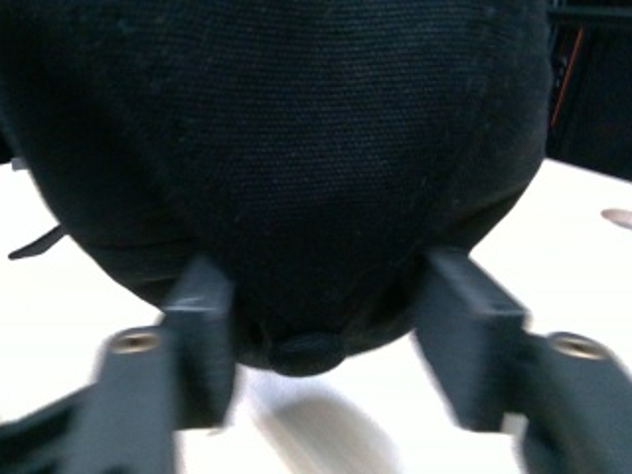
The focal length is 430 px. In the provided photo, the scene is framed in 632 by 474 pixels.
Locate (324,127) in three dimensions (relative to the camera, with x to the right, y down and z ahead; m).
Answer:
(0.001, -0.018, 0.072)

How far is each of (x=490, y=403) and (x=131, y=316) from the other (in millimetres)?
269

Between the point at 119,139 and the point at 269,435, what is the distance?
0.630 feet

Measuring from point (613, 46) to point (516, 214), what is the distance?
60.67 inches

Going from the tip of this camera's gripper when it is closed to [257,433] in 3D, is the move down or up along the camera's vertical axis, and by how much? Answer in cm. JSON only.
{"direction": "down", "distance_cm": 9.5}

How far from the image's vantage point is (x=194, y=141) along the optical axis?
0.271 ft

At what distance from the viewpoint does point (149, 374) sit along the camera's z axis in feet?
0.195

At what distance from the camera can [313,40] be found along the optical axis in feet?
0.220

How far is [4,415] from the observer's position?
0.225 meters

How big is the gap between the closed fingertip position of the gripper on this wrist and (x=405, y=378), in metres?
0.166

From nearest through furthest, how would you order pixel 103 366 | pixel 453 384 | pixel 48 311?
pixel 103 366, pixel 453 384, pixel 48 311

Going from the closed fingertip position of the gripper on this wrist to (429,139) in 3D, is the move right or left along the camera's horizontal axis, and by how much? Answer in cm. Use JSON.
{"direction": "right", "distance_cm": 1.9}

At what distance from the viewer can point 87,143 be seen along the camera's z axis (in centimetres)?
7.0

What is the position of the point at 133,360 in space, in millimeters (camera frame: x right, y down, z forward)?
(-27, 18, 62)

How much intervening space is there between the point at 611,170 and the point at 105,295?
1694mm

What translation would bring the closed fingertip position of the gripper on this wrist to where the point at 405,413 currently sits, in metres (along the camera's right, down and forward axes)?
(0.047, 0.088, 0.119)

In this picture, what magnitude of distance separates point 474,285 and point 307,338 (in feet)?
0.123

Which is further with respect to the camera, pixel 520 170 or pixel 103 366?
pixel 520 170

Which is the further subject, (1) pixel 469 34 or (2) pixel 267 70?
(1) pixel 469 34

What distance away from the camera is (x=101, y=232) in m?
0.084

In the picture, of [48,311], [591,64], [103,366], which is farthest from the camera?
[591,64]

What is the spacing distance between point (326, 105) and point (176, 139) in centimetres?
3.1

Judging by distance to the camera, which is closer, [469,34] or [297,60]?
[297,60]

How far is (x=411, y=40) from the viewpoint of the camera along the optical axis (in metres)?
0.087

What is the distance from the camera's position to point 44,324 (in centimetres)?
28.6

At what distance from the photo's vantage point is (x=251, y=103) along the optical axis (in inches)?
2.64

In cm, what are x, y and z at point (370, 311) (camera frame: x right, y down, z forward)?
(1.3, 1.8, 10.3)
